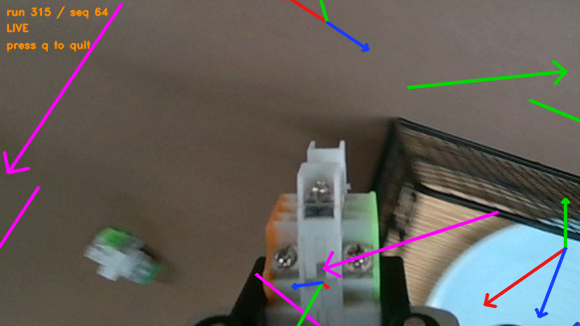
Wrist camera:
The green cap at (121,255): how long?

~7.0 cm

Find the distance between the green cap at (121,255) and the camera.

~49.0 cm

